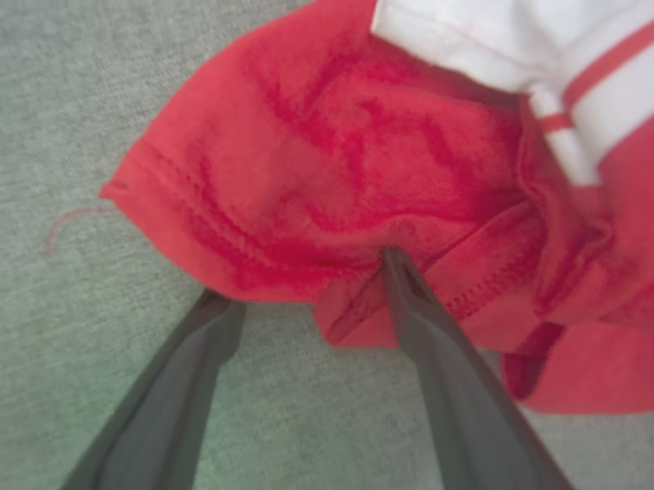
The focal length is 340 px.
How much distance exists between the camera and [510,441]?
2.11 inches

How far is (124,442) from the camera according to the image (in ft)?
0.18

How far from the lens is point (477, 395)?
2.34 inches

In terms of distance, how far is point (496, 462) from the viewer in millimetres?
53

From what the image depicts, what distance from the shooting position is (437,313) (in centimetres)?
7.5
